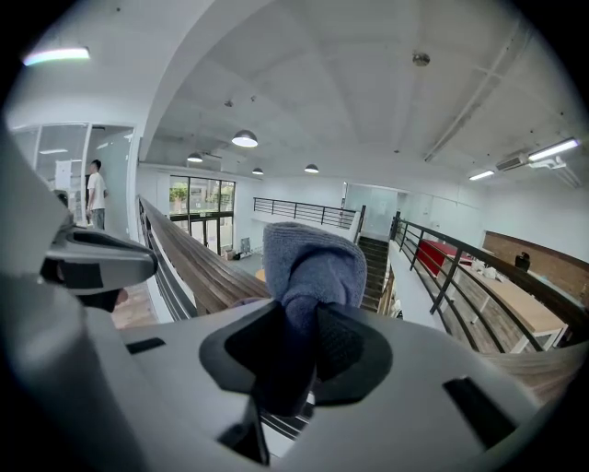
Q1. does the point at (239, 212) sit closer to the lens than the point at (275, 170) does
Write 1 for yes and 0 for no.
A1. 0

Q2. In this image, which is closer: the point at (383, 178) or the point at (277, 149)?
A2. The point at (383, 178)

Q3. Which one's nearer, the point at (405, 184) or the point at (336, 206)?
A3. The point at (405, 184)

